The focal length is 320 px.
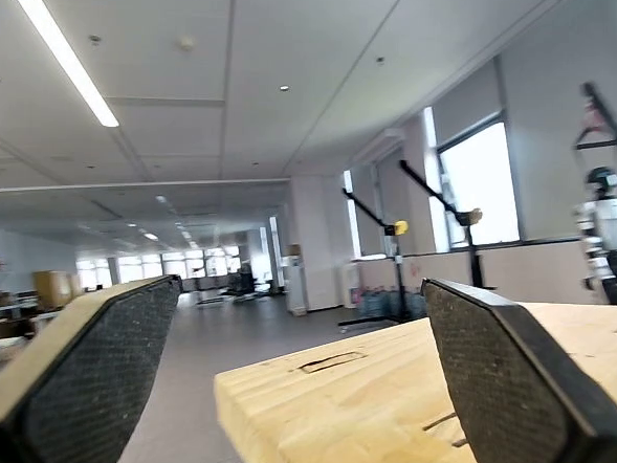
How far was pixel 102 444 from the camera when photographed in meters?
0.06

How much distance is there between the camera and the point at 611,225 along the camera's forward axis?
156.5 centimetres

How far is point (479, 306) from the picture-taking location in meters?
0.07

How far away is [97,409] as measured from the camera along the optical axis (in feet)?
0.18

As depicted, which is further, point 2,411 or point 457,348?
point 457,348

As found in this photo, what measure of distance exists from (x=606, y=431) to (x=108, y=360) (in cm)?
8.3

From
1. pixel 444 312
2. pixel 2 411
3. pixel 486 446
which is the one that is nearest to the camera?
pixel 2 411

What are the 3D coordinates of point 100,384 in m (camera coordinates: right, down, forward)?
(-0.039, 0.029, 0.058)

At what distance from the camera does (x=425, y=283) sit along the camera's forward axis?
0.322 ft

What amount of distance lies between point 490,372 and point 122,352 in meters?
0.08

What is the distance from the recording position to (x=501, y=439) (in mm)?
59

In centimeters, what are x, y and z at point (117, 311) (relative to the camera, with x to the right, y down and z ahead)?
(-3.9, 1.6, 6.4)

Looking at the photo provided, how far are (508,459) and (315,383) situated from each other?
0.770 feet

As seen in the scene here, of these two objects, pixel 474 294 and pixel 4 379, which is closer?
pixel 4 379

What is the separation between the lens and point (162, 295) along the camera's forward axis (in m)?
0.09

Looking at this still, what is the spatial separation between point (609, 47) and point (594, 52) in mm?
93

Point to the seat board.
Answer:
(393, 403)

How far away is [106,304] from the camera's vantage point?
0.207 ft
